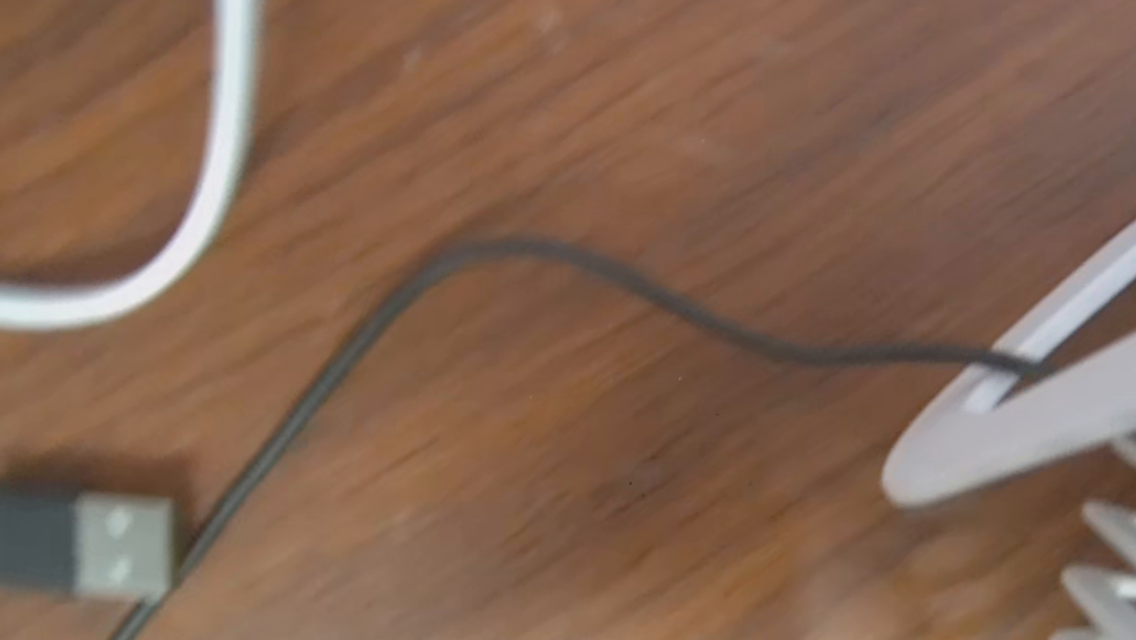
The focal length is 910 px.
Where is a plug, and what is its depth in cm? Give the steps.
Location: (61, 540)
Endpoints: (61, 594), (74, 488)
Size in pixels = sqrt((74 - 61)**2 + (594 - 488)**2) = 107 px
True size ~ 1.4 cm
Distance from the camera = focal length * true size / size in pixels = 910 * 1.4 / 107 = 11.9 cm
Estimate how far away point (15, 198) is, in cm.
12.6
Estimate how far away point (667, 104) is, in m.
0.129
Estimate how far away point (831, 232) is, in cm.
13.2
